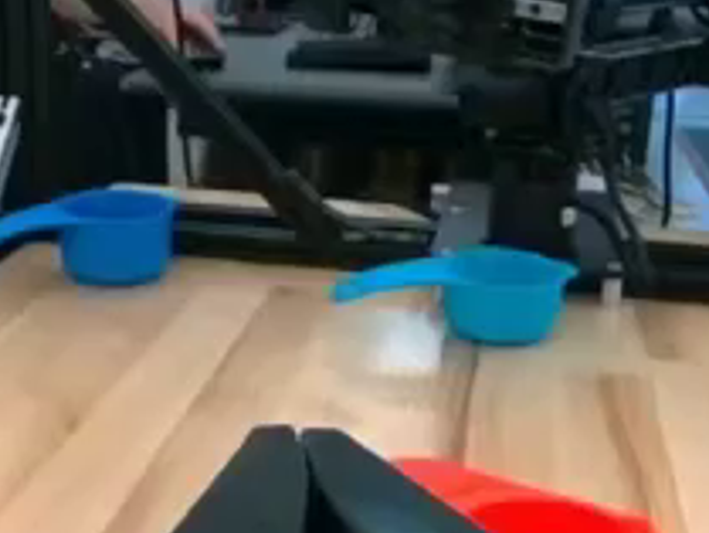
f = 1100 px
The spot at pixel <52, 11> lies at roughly 30in from the camera.
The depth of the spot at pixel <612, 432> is 22in.
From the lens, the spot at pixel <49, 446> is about 20in away.
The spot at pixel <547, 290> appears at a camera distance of 26in.
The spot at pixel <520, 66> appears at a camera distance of 23in.
